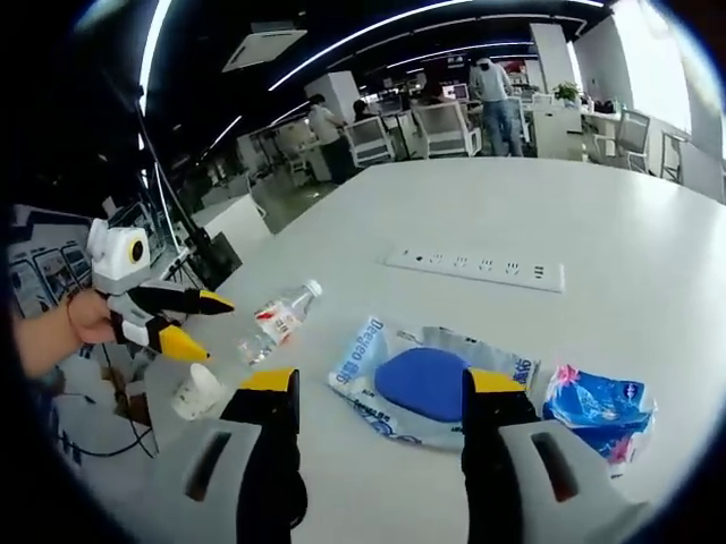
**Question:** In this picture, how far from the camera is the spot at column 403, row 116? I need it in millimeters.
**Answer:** 3163mm

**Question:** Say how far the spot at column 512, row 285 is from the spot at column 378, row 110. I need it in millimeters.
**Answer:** 3424mm

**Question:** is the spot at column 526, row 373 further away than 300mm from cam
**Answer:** no

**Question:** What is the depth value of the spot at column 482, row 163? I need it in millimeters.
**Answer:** 680mm

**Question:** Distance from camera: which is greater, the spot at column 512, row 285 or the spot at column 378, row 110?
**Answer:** the spot at column 378, row 110

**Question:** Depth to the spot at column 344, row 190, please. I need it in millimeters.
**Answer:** 838mm

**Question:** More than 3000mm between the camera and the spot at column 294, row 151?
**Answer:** yes

